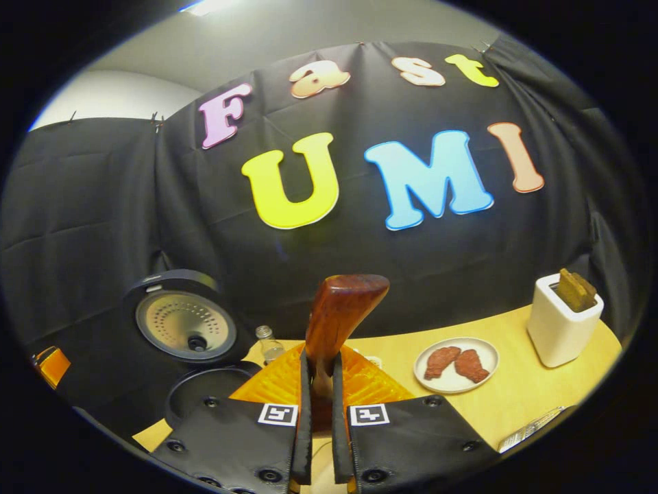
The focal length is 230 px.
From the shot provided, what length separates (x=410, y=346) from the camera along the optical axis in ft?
1.794

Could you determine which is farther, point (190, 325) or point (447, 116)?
point (447, 116)

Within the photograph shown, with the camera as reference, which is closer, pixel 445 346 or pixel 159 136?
pixel 445 346

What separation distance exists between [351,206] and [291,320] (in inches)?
20.73

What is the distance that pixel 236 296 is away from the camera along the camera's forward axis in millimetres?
828

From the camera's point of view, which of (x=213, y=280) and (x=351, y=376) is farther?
(x=213, y=280)

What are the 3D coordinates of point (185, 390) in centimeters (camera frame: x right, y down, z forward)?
(-28.6, 32.5, 27.7)

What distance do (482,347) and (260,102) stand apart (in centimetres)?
125.5

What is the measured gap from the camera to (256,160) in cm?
74.6

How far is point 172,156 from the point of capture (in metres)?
0.822

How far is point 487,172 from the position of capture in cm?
59.4

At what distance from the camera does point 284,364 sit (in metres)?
0.101

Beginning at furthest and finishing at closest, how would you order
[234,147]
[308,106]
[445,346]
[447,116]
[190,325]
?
[234,147] → [308,106] → [447,116] → [445,346] → [190,325]

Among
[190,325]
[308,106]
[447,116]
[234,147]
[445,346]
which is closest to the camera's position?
[190,325]

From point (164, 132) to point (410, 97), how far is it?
4.192ft

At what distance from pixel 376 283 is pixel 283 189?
725 mm

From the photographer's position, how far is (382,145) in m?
0.663

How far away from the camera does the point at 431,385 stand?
36.5 cm

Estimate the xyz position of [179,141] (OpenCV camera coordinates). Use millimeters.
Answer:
(-756, -621, 809)

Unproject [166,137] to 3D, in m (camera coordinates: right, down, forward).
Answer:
(-0.895, -0.704, 0.824)

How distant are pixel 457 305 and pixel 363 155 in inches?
27.19

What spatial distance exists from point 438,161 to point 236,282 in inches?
35.80

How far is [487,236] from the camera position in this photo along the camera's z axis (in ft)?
2.066
